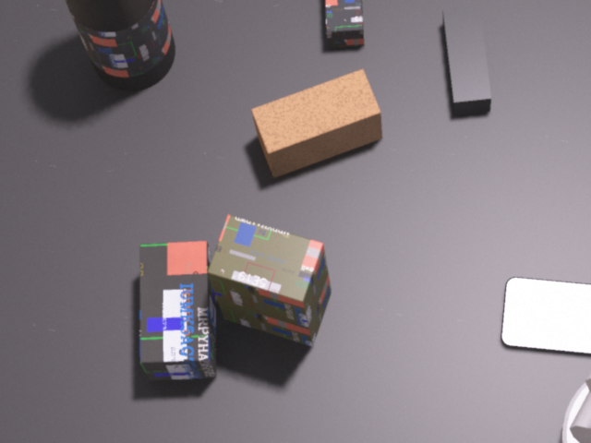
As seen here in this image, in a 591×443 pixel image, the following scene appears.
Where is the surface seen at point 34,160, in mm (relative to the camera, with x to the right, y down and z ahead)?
(-266, -63, 2065)

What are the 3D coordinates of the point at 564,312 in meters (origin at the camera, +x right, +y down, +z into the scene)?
(0.262, 0.088, 1.973)

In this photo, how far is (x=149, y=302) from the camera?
193.5cm

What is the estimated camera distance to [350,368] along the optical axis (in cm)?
197.8

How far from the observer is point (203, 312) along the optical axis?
6.326ft

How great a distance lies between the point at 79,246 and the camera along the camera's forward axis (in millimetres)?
2033

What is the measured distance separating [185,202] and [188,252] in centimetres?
10.6

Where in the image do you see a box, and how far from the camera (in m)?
[176,311], 1.930 m

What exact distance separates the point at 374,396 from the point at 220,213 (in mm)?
243

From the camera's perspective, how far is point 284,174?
6.702 feet

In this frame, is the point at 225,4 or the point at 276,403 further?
the point at 225,4

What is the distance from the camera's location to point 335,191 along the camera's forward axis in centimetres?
203.4

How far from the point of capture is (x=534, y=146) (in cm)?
203.5

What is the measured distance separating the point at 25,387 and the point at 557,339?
0.522 m

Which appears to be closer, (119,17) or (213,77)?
(119,17)

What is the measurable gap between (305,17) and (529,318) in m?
0.394

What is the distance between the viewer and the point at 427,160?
6.686 feet
